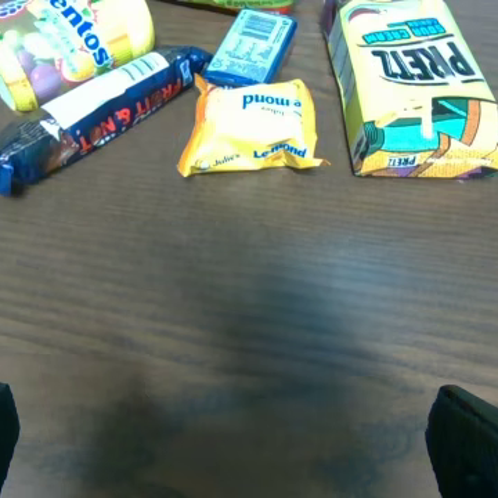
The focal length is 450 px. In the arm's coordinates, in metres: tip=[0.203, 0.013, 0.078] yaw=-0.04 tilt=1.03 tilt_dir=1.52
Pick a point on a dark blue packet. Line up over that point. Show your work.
Dark blue packet: pixel (79, 122)
Where the gripper would land: (213, 465)
Offset right in the image ≈ -0.072 m
Offset up in the image ≈ 0.160 m
Image right, in the arm's axes = (cos(yaw), sin(yaw)) = (cos(-0.04), sin(-0.04)) = (0.999, -0.040)
Image up, in the arm's axes = (-sin(yaw), cos(yaw)) = (0.040, 0.999)
Move = offset right × image right + offset up × image up = -0.072 × (0.999, -0.040) + 0.160 × (0.040, 0.999) = (-0.066, 0.163) m
New position = tip + move = (0.203, 0.013) + (-0.066, 0.163) = (0.137, 0.176) m
Length of the move = √((-0.066)² + 0.163²) = 0.176 m
Lined up to begin with (within 0.02 m)? 0.176 ≥ 0.02, so no
